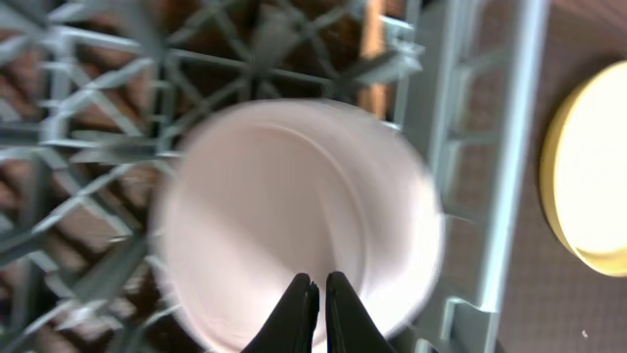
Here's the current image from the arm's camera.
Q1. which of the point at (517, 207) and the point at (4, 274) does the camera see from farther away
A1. point at (517, 207)

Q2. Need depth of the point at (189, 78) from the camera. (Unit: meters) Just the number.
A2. 0.178

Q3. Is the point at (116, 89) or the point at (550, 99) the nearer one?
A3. point at (116, 89)

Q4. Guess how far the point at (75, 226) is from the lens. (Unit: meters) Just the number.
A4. 0.175

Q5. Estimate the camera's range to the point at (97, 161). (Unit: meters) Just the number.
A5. 0.168

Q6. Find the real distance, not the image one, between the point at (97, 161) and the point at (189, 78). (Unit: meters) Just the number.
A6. 0.066

